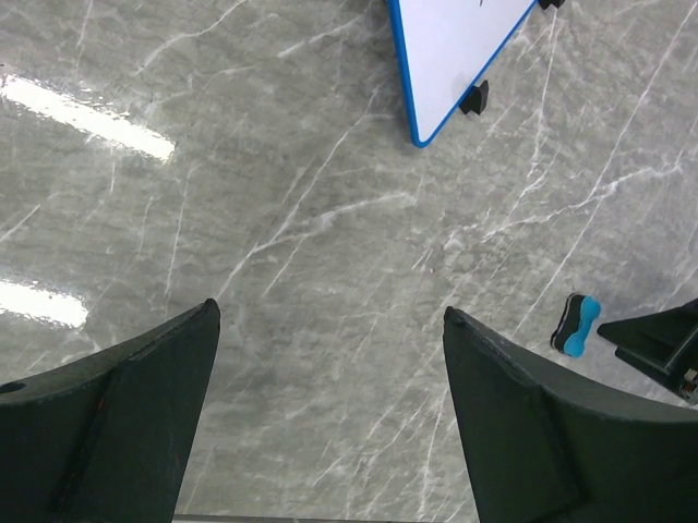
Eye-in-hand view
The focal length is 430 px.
The z-distance from the camera to point (x=110, y=102) is 0.28 metres.
Along the camera's viewing axis, point (x=146, y=141) is 0.29 metres out.
Checking point (x=420, y=445) against point (x=177, y=117), the farther from the camera turns out to be point (x=420, y=445).
